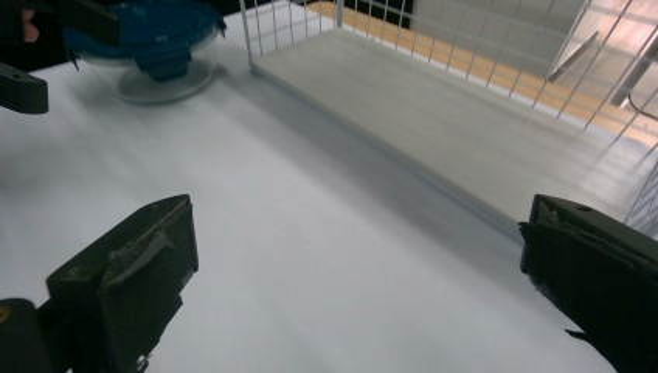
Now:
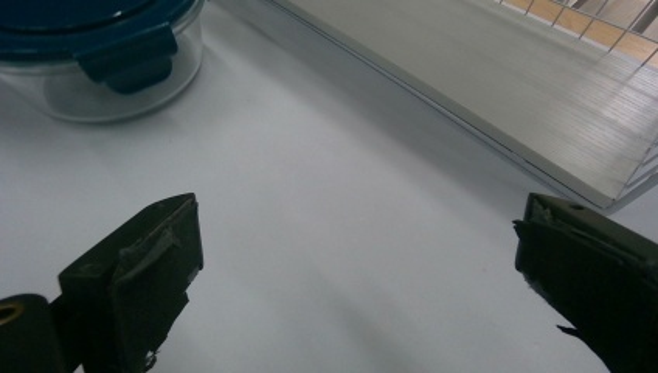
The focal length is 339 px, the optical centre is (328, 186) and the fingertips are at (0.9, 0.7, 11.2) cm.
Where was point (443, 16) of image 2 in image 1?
[435, 100]
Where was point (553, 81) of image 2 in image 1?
[536, 158]
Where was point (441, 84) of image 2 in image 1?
[436, 163]
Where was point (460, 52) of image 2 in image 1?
[452, 133]
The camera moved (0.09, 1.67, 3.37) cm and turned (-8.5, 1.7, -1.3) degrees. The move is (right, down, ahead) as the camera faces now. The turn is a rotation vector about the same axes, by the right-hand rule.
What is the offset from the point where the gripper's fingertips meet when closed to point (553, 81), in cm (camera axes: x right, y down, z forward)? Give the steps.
Match in image 1: (536, 158)
Lens distortion: small
Corrected for the turn = (536, 158) rotated by (8.5, -1.7, 1.3) degrees = (528, 112)
Shift in y = 112 − 81 = 31 px
Pixels from centre = 112 − 186 = -74 px
Depth = (focal length × move down − pixels from centre × move ahead) / shift = (339 × 1.67 − (-74) × 3.37) / 31 = (566.13 − (-249.38)) / 31 = 815.51 / 31 = 26.3 cm
Right of the camera ≈ 17.7 cm
Down from the camera ≈ -8.2 cm
From the fingertips = (right, down, depth) − fingertips = (17.7, -8.2, 26.3) − (0.9, 0.7, 11.2) = (16.8, -8.9, 15.1) cm
Between the fingers? no
